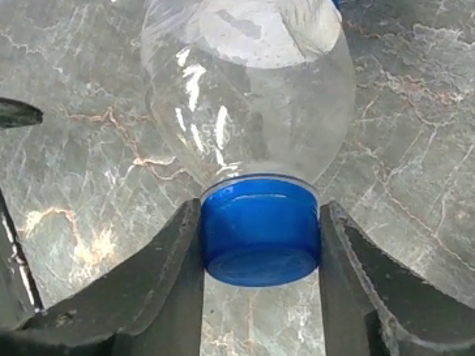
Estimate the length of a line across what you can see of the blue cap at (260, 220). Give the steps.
Physical size: about 2.8 cm
Edges: (260, 178), (260, 286)
Size in the image = 286 - 178 = 108 px
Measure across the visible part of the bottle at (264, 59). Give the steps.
Physical size: about 6.2 cm
Edges: (142, 59), (350, 59)
Size in the image = 350 - 142 = 208 px
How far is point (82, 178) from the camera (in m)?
0.34
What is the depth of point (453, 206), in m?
0.19
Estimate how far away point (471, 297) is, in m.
0.18
